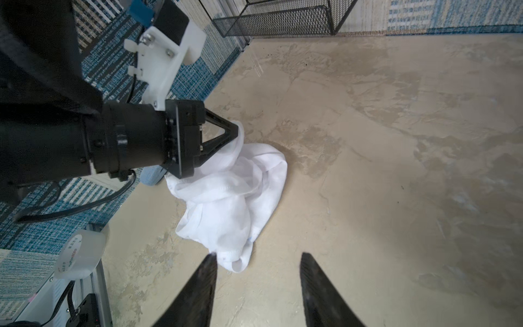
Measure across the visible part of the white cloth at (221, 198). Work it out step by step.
True span ≈ 18.8 cm
Endpoints: (193, 239), (260, 143)
Span in pixels = √((260 − 193)² + (239 − 143)²) = 117 px
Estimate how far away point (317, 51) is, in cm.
42.5
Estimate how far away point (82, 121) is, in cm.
13.3
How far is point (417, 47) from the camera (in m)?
0.31
